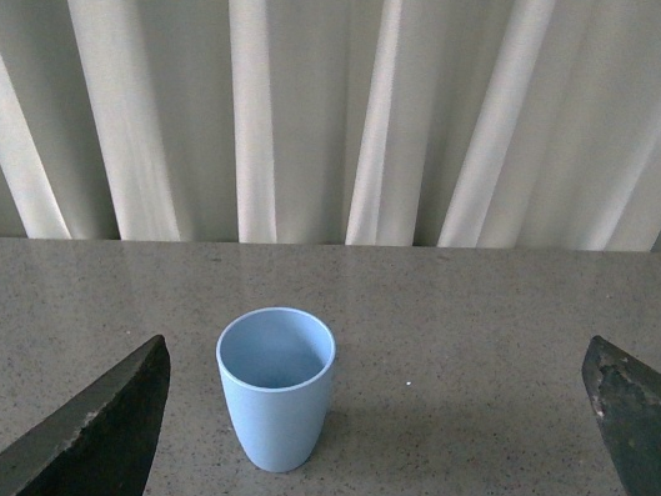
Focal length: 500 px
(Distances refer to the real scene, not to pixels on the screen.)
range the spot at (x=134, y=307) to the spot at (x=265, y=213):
0.19 m.
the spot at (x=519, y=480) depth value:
0.37 m.
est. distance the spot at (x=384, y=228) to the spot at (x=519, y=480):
0.33 m.
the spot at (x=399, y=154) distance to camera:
0.56 m.
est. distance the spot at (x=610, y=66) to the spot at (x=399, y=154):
0.24 m.
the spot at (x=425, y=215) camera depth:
0.64 m.
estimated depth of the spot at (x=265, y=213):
0.61 m.
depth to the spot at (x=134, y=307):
0.52 m.
